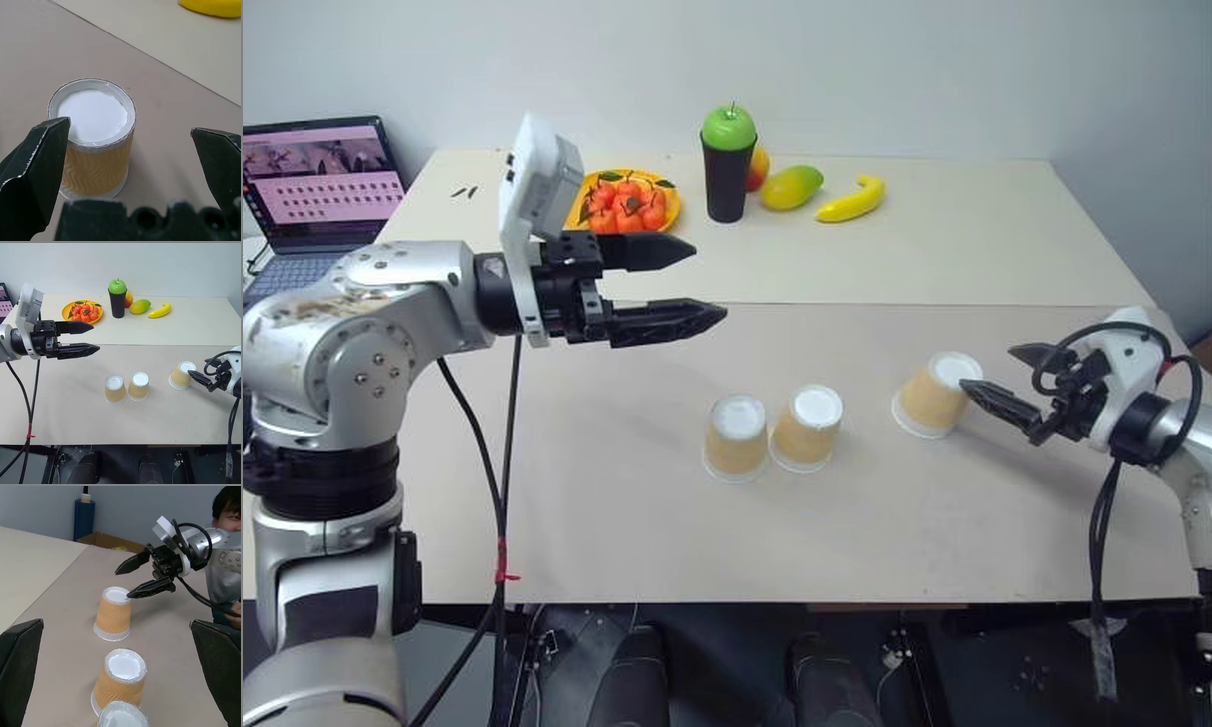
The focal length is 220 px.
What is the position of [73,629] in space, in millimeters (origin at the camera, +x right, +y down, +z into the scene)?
(-89, 44, 413)

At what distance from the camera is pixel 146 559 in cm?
44.4

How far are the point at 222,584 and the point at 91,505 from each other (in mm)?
965

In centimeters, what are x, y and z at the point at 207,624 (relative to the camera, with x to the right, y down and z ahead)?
(3.5, 0.7, 9.5)

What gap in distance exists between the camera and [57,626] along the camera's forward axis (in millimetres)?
413

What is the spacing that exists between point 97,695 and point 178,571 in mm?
248

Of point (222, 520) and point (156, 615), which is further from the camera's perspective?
point (222, 520)

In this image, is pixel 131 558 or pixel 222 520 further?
pixel 222 520

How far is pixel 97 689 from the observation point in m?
0.28

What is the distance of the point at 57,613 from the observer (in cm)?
44.7

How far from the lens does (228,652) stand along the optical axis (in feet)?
0.26

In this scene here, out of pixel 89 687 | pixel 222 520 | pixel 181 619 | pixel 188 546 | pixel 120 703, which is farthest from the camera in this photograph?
pixel 222 520

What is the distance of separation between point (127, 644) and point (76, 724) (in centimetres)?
16.9

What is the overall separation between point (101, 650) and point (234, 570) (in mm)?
276

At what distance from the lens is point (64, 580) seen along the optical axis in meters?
0.55

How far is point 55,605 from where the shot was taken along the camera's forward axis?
1.532 ft

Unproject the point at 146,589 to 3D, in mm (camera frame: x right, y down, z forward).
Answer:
(43, -29, 380)

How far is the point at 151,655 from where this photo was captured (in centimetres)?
39.2

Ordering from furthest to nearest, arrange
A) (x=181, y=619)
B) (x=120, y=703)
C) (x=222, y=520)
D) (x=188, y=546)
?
(x=222, y=520) → (x=181, y=619) → (x=188, y=546) → (x=120, y=703)

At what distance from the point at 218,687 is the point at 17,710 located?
0.233 ft

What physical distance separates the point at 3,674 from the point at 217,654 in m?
0.07

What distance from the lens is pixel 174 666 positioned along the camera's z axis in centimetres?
37.9
